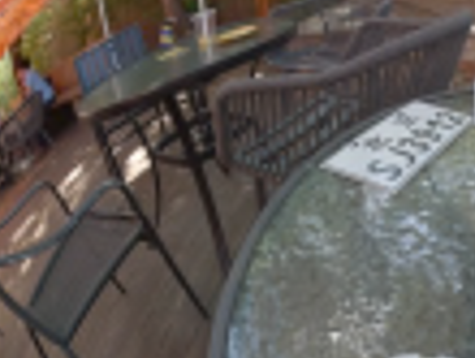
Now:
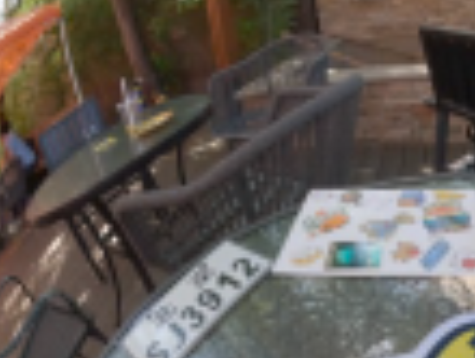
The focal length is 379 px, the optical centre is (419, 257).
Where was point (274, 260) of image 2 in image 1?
[470, 118]
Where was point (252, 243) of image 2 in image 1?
[439, 106]
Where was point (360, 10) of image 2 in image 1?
out of view
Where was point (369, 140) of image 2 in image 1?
hidden
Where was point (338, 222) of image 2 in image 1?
out of view
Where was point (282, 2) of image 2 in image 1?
out of view
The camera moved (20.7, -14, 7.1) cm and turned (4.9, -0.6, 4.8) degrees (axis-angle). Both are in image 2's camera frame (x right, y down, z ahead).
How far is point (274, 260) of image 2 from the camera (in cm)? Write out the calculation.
In image 1: (470, 118)
Lens distortion: too large to triangulate
Depth ≈ 37.8 cm
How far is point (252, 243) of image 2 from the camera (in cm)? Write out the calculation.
In image 1: (439, 106)
Lens distortion: too large to triangulate
Depth ≈ 40.3 cm
